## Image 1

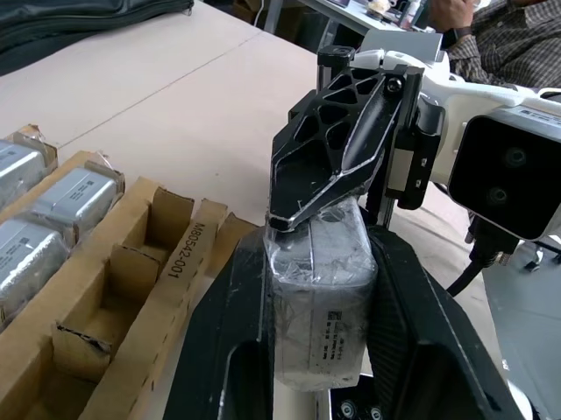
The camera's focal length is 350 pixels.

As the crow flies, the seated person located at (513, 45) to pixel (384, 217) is 98.6 centimeters.
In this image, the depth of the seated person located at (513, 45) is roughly 85.9 centimeters.
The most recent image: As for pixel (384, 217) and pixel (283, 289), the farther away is pixel (384, 217).
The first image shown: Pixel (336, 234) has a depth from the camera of 8.1 centimeters.
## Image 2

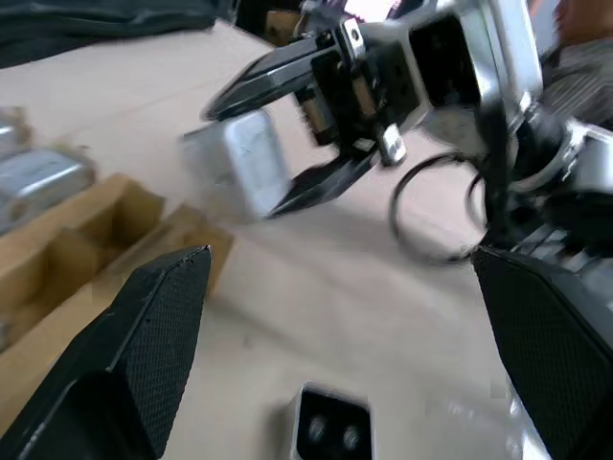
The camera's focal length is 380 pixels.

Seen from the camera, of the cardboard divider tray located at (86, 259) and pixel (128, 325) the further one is the cardboard divider tray located at (86, 259).
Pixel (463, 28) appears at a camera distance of 14.4 centimeters.
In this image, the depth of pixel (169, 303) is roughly 7.4 centimeters.
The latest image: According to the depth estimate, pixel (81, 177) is 20.5 centimeters from the camera.
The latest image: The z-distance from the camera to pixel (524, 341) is 7.7 centimeters.
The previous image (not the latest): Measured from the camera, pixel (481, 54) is 90.3 centimeters away.
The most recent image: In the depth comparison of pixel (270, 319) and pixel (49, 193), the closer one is pixel (49, 193).
